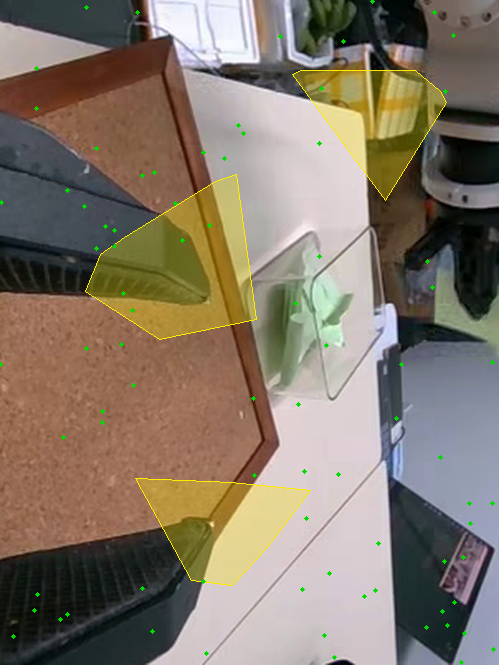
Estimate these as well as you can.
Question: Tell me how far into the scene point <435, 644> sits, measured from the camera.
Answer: Approx. 93.0 cm

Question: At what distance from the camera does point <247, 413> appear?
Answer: Approx. 45.8 cm

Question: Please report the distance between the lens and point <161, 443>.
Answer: Approx. 37.2 cm

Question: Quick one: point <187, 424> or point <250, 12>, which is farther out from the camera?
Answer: Point <250, 12>

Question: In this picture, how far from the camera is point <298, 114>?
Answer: Approx. 57.8 cm

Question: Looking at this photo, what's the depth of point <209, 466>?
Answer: Approx. 41.6 cm

